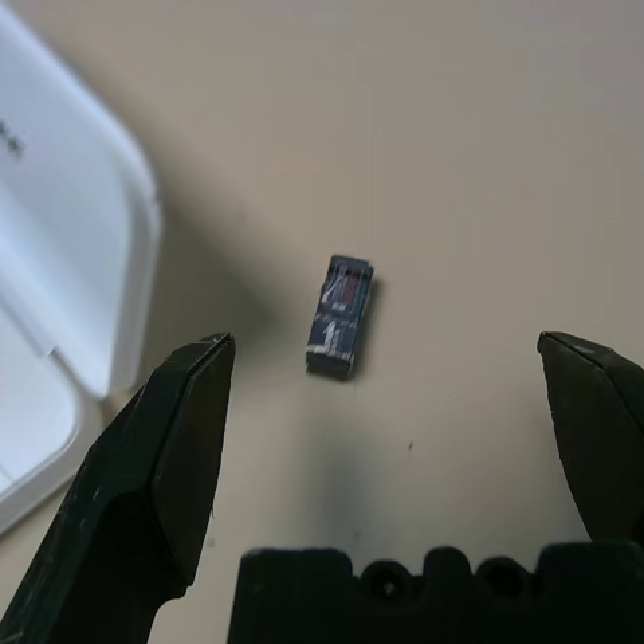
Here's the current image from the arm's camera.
To pick up the small block, how wide is it across? Use a full sentence.
Answer:
The width across the small block works out to 0.016 metres.
What's the range from the camera to the small block? Use a full sentence.
Answer:
The estimated depth of the small block from the camera is 0.179 metres.
Tell me the actual length of the small block. Use a full sentence.
Answer:
Measured end to end, the small block is approximately 0.043 metres.
In this picture, how far from the camera is the nearby lid? Use a full sentence.
Answer:
Judging by eye, the nearby lid is 0.148 metres from the camera.
